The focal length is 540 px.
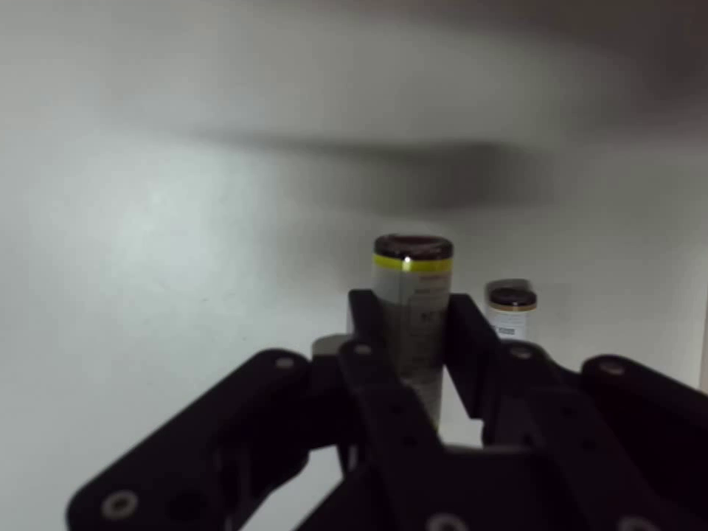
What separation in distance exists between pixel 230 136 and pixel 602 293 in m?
0.218

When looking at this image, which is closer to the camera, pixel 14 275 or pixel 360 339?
pixel 360 339

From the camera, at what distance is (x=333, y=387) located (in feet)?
0.397

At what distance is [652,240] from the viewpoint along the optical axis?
0.997 ft

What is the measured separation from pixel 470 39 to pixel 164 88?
0.152 metres

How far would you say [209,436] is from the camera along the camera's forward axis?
94 mm

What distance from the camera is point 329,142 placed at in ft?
0.903

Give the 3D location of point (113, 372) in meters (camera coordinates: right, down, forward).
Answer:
(-0.135, 0.060, 0.295)

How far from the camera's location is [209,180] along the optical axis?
0.900ft

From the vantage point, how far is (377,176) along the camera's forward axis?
282 millimetres

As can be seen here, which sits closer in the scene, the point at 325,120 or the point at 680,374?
the point at 325,120

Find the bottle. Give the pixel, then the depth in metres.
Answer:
(414, 295), 0.163 metres

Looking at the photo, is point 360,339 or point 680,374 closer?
point 360,339

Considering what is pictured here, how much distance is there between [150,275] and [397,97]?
15.9 cm

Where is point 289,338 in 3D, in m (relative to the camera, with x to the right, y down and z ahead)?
(-0.036, 0.040, 0.299)

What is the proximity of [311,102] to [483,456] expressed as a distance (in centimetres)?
21.2

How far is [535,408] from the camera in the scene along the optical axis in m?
0.102

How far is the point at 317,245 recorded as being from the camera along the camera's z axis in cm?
28.8
